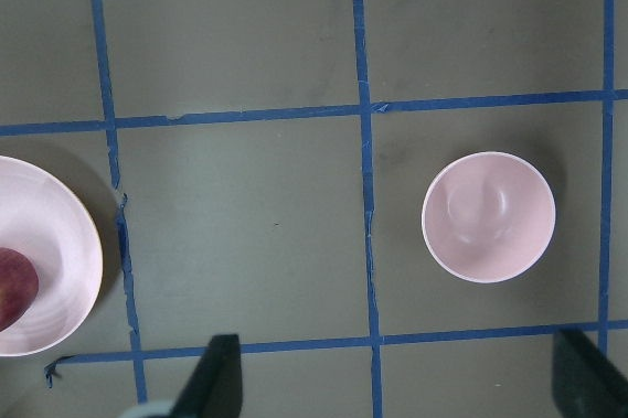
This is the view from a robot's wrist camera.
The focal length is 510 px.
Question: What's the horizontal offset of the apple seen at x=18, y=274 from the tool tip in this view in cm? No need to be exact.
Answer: From here, 33 centimetres to the left.

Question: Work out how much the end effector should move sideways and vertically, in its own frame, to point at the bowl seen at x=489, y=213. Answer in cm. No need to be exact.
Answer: It's 12 centimetres to the right and 3 centimetres down.

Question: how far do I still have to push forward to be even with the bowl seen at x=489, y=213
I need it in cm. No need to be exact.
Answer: Close to 35 centimetres.

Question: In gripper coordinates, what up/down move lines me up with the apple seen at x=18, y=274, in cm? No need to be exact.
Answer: Shift 8 centimetres down.

